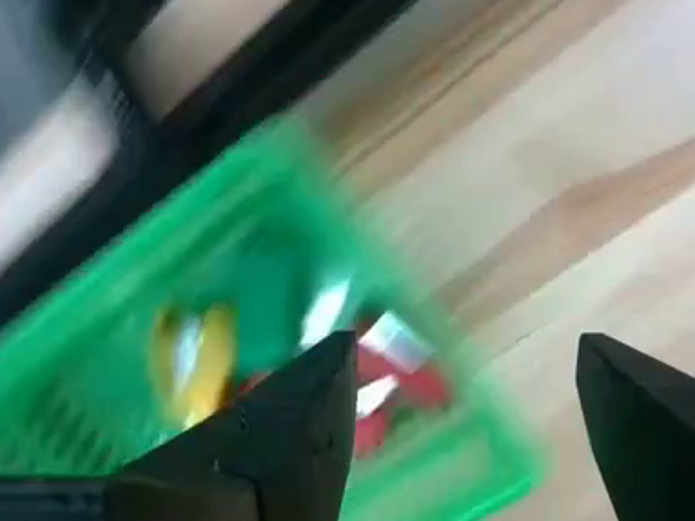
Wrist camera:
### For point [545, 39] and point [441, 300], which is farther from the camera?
Point [441, 300].

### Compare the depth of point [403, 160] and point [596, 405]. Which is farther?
Point [403, 160].

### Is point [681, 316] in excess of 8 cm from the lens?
Yes.

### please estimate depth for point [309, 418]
About 7.5 cm.

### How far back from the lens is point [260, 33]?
About 16.1 cm.

